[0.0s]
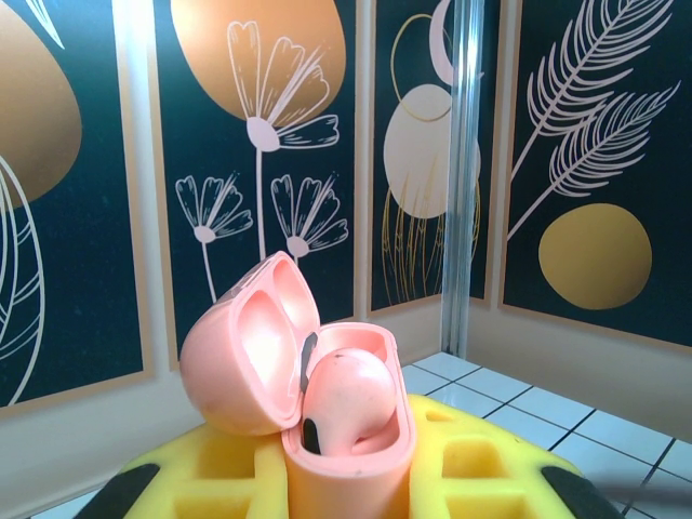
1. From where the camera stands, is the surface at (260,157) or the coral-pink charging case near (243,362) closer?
coral-pink charging case near (243,362)
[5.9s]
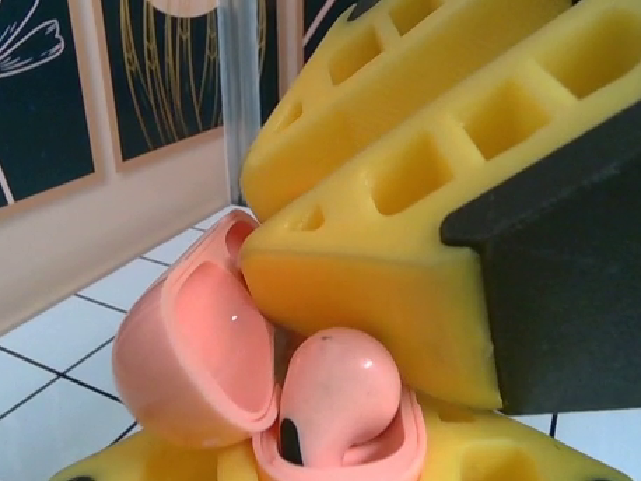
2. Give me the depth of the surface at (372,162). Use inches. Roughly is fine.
3
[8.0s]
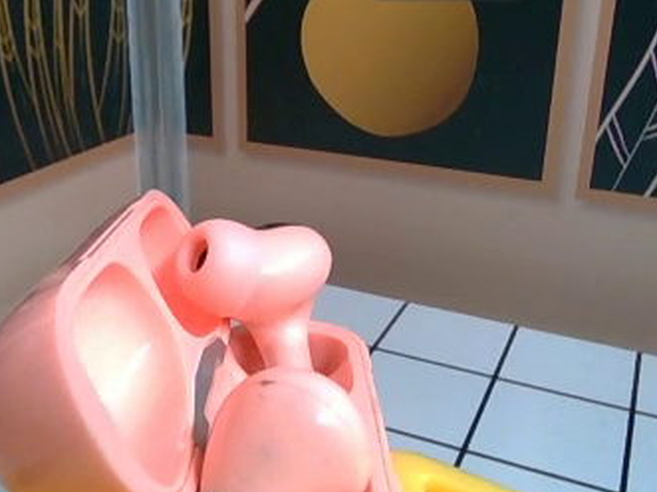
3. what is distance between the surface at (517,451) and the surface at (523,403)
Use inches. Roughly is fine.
2
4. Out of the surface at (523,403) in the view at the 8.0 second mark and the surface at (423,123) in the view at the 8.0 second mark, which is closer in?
surface at (523,403) in the view at the 8.0 second mark
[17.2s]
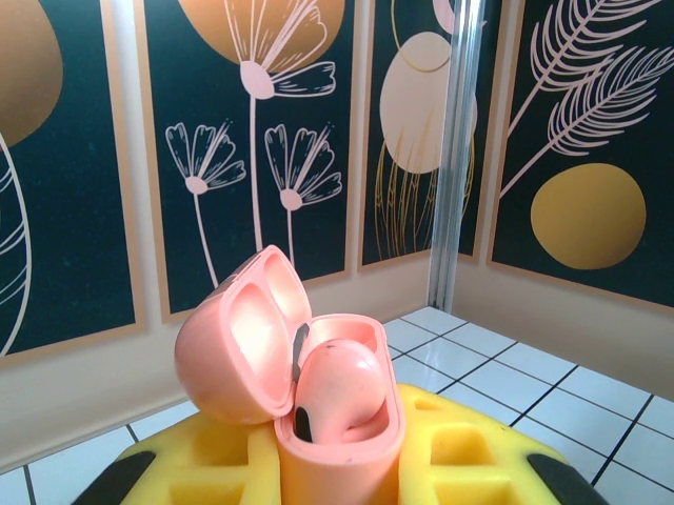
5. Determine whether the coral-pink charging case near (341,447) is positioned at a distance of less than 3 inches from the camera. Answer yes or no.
yes
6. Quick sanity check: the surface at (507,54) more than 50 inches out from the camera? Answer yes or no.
no
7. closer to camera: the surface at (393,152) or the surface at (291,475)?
surface at (291,475)
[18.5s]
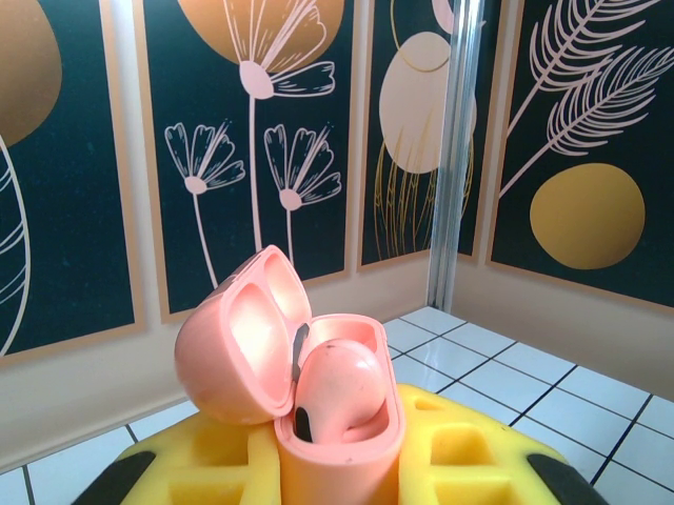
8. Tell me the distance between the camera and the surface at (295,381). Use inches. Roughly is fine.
3
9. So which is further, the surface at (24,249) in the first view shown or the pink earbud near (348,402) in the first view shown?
surface at (24,249) in the first view shown
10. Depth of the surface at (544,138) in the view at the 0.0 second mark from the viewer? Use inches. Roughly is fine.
30
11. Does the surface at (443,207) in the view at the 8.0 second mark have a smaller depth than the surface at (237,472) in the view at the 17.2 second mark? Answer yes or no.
no
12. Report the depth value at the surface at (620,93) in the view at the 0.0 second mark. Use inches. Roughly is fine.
26
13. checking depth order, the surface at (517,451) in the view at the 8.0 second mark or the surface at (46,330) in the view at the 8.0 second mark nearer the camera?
surface at (46,330) in the view at the 8.0 second mark
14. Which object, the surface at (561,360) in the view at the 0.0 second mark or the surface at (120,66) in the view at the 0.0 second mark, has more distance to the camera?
surface at (561,360) in the view at the 0.0 second mark
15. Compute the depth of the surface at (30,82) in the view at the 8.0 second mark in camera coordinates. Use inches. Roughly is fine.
27
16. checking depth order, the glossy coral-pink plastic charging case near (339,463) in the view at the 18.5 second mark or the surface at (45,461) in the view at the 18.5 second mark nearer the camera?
glossy coral-pink plastic charging case near (339,463) in the view at the 18.5 second mark
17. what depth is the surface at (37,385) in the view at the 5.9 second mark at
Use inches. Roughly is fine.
19
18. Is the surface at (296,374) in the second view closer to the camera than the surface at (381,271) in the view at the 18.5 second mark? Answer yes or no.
yes
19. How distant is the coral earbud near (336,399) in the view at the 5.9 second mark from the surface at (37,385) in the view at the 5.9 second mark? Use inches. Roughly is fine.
20
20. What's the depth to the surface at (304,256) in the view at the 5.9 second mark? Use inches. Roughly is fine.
3
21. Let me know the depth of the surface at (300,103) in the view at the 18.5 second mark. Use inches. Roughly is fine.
24
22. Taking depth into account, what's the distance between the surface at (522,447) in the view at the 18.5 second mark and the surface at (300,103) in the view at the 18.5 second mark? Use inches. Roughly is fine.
23
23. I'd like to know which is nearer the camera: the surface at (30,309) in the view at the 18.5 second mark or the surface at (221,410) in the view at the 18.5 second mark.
surface at (221,410) in the view at the 18.5 second mark
